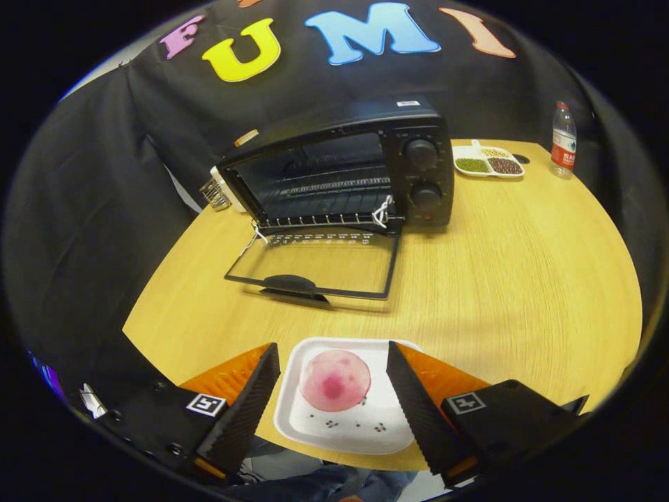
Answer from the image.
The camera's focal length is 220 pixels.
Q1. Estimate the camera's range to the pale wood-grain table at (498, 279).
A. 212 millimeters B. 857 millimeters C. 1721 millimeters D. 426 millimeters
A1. A

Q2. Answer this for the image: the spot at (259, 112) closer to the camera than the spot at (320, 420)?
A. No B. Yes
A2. A

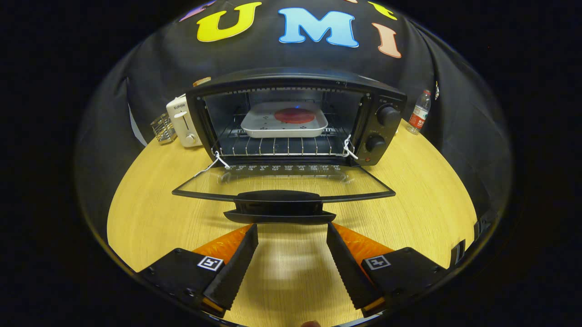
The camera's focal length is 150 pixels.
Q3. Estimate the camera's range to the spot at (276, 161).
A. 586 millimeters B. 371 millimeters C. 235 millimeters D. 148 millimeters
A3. C

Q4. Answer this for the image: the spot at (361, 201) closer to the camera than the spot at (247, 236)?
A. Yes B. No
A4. B

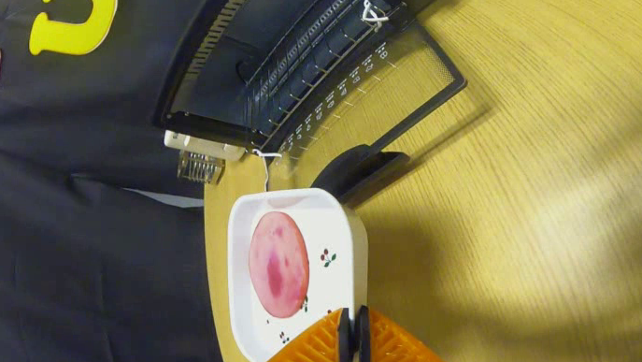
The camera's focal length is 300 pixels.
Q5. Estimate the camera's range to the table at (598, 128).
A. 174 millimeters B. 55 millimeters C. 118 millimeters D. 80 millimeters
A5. C

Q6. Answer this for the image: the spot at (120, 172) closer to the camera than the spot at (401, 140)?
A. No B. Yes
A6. A

